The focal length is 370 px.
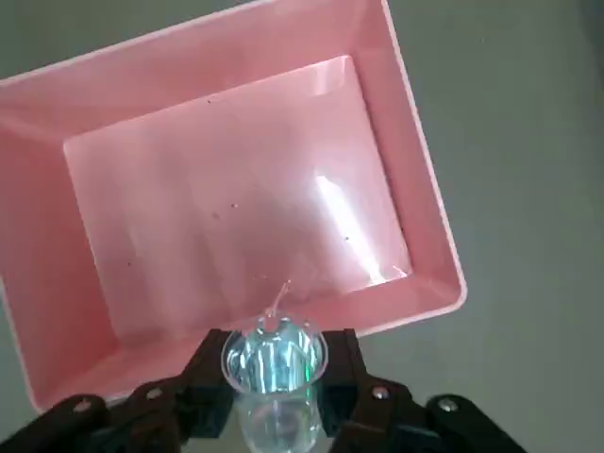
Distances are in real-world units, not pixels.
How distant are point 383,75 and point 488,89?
13.1cm

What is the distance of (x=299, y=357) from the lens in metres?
0.130

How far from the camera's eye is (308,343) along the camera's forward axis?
13.1 cm

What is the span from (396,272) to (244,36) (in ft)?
0.790

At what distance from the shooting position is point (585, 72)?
34.0 centimetres

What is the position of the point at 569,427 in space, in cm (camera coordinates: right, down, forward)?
(25.3, 19.0, 34.7)

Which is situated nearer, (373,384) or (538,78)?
(373,384)

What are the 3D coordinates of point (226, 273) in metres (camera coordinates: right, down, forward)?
(-0.075, 0.041, 0.354)

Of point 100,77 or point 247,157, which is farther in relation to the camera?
point 247,157

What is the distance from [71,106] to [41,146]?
0.060 metres

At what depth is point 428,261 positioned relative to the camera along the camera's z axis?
298 mm

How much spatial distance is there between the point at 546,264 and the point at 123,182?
417 millimetres

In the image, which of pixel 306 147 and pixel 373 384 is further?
pixel 306 147

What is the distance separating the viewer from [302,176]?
1.147ft

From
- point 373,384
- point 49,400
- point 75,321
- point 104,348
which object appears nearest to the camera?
point 373,384

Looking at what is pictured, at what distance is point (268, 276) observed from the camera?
1.156 ft

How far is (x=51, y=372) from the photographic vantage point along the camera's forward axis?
0.911 ft

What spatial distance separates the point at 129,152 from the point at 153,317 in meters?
0.164

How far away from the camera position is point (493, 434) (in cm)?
8.2

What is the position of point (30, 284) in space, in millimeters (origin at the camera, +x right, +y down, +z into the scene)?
(-213, 42, 281)

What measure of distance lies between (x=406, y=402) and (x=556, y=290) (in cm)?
32.5

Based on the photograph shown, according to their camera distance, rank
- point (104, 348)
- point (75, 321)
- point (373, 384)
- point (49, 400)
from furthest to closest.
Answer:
point (104, 348) → point (75, 321) → point (49, 400) → point (373, 384)

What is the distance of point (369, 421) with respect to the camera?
0.087m
